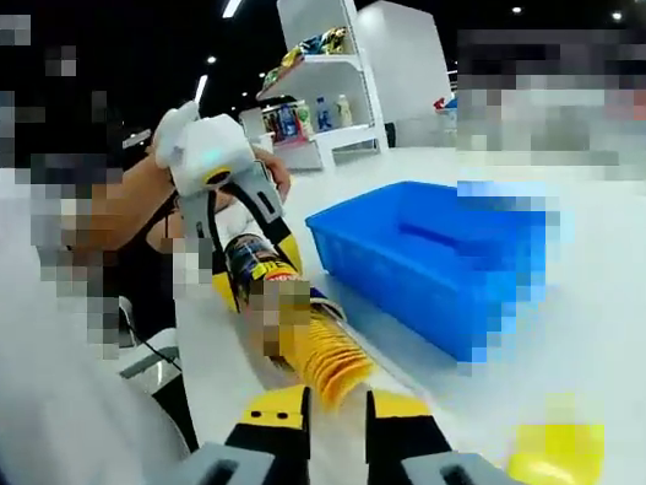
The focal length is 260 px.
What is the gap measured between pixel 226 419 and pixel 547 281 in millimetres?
332

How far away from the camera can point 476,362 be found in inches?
5.99

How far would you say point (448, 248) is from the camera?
0.979ft

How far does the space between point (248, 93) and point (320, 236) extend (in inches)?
215.11

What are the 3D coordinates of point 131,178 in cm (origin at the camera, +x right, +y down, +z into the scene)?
(-25.6, -9.1, 26.9)

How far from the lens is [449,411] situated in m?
0.126

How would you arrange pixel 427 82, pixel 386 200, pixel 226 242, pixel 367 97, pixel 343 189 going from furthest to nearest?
pixel 427 82 > pixel 367 97 > pixel 343 189 > pixel 226 242 > pixel 386 200

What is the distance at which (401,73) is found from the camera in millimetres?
2268

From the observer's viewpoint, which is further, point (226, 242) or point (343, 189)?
point (343, 189)

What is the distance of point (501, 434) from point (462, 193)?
0.837ft

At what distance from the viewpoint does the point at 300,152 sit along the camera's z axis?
1.181m

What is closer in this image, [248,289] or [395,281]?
[395,281]

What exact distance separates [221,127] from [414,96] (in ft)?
9.187

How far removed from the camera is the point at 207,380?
203 millimetres

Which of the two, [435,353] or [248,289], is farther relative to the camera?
[248,289]

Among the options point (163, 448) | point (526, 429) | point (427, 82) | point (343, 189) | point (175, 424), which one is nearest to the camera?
point (526, 429)

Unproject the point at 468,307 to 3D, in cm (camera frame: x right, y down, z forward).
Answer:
(8.4, 3.7, 12.9)

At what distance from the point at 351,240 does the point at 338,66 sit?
3.837 feet

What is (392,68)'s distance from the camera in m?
2.270

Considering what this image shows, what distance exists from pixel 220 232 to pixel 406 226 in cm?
48.4

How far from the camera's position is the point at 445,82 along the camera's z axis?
7.808 feet

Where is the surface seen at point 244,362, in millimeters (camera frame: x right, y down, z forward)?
(-76, 111, 217)

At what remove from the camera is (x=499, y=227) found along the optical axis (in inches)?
9.44
